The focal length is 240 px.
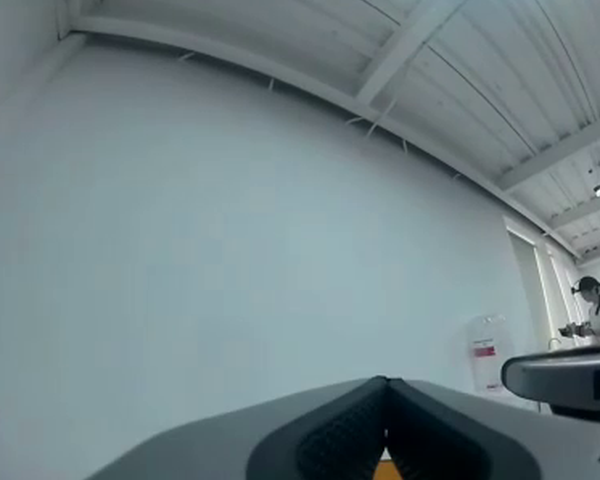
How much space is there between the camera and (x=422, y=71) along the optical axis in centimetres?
132.1

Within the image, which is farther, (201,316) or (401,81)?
(401,81)

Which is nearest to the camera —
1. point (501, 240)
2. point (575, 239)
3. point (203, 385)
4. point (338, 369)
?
point (203, 385)

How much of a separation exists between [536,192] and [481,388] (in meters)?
2.697

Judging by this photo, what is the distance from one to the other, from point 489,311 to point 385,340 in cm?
112.4

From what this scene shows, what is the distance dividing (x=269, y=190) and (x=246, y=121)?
0.447 m

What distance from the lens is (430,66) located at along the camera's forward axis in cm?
127.8

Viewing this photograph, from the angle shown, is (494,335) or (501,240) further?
(501,240)

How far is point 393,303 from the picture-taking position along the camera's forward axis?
1185 millimetres

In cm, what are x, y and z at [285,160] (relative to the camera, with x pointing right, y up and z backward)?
(-8.7, 42.2, -131.1)

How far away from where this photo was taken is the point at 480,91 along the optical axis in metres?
1.309

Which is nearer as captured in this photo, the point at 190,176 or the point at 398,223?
the point at 190,176

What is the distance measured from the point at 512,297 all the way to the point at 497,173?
1363 millimetres

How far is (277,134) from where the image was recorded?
1.361 meters

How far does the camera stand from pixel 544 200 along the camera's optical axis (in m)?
2.211

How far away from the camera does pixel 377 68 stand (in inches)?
49.07

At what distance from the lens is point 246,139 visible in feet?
4.175

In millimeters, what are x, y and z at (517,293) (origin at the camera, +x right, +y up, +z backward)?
(2098, -515, -1708)

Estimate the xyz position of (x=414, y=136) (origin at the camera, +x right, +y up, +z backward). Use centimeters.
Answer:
(79.9, 79.8, -160.1)

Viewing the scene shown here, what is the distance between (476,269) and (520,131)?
1.356 m

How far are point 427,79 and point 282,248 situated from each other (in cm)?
148.1

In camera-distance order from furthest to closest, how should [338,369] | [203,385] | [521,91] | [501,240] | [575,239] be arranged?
[575,239]
[501,240]
[521,91]
[338,369]
[203,385]

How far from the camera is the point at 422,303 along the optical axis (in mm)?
1248
